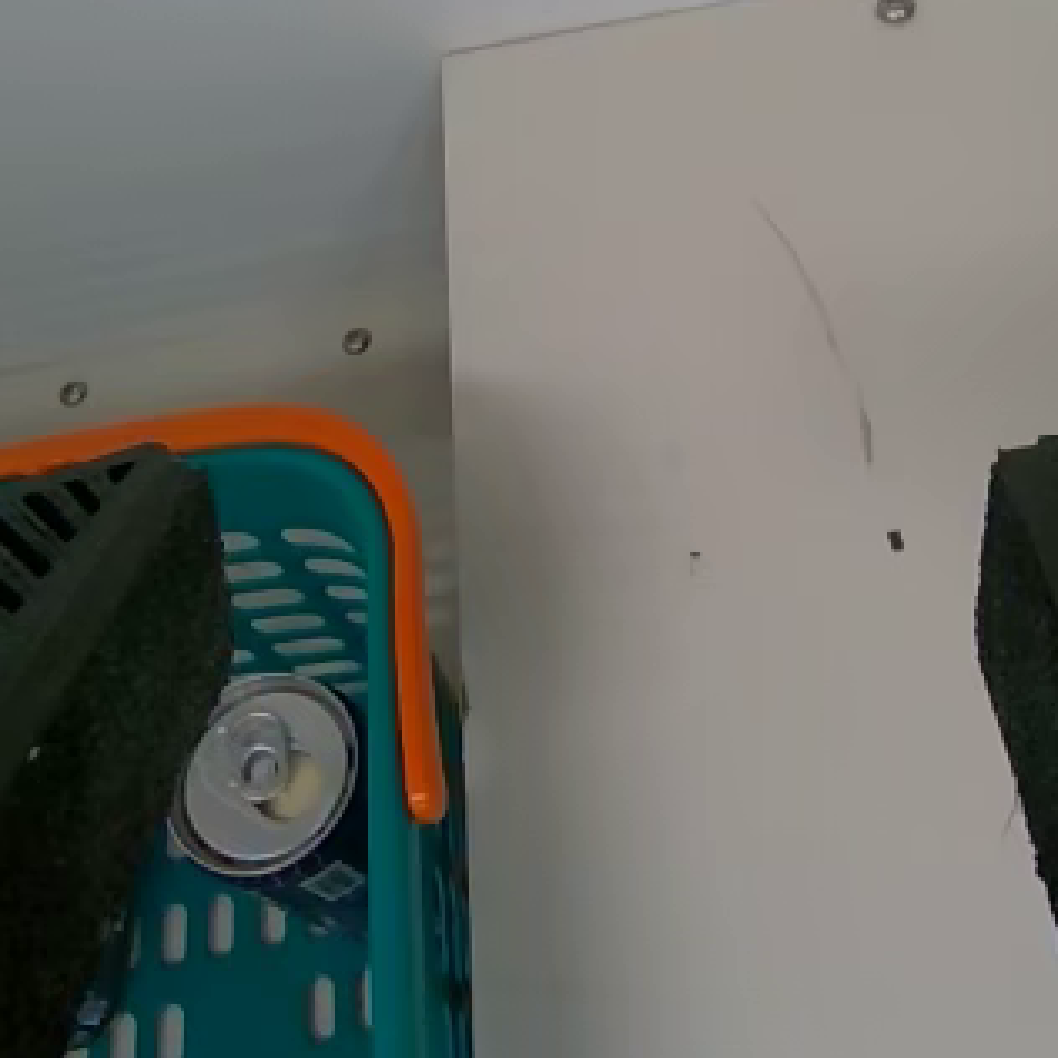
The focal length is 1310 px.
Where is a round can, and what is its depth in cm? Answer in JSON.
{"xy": [269, 815], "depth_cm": 34.2}
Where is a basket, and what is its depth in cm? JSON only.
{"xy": [269, 1052], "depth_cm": 45.2}
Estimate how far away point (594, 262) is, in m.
0.436
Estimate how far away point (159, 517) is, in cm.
10.5
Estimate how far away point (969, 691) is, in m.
0.350
